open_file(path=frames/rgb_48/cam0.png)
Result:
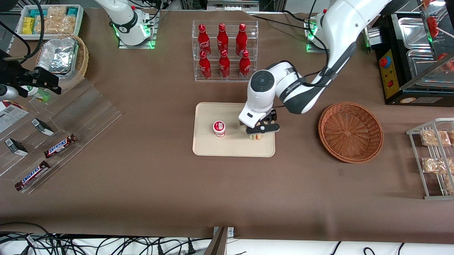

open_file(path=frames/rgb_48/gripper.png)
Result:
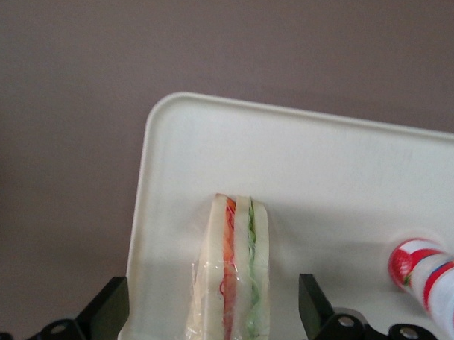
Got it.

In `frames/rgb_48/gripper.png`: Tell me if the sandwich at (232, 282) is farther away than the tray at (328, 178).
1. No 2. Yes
1
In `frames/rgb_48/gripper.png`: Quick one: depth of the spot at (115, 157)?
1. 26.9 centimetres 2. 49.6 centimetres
1
